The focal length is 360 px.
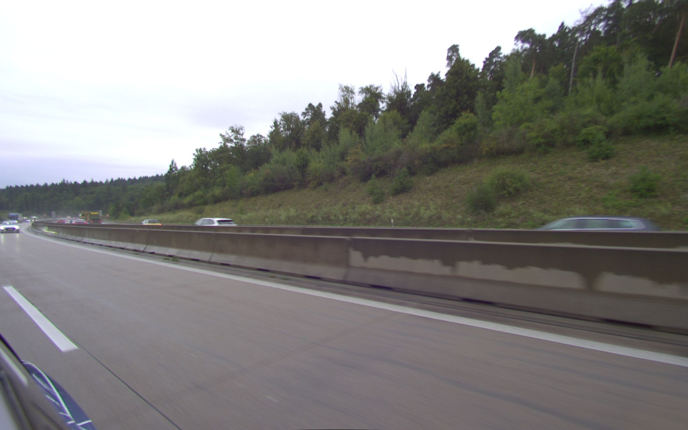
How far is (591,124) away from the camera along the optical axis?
1208 inches

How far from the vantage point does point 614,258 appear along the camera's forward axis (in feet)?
16.4

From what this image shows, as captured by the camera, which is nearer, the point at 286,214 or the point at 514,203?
the point at 514,203

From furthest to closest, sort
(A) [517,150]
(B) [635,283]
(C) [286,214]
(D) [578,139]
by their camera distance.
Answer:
1. (C) [286,214]
2. (A) [517,150]
3. (D) [578,139]
4. (B) [635,283]

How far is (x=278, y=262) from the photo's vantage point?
9714mm

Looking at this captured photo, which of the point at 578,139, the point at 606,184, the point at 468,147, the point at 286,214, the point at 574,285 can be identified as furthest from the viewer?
the point at 286,214

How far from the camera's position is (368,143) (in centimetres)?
6414

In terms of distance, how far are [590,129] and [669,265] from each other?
31750 mm

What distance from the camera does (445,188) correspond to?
115ft

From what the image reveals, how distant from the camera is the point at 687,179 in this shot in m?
23.1

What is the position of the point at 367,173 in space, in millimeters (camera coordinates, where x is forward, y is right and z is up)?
(45069, 3600, 4977)

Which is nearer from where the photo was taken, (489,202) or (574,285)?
(574,285)

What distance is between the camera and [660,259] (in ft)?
15.3

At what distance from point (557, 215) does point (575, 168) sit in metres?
6.01

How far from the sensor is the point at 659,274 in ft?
15.4

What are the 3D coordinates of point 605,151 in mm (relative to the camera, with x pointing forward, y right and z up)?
(28020, 20925, 4741)

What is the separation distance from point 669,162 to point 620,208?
5893 mm

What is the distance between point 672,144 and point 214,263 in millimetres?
33274

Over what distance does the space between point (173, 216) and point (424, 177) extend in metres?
57.1

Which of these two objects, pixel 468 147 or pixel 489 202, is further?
pixel 468 147

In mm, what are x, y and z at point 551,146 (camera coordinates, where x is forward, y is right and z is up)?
(33162, 19732, 6102)

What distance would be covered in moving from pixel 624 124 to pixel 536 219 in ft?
43.7

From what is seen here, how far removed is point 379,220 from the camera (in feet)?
117
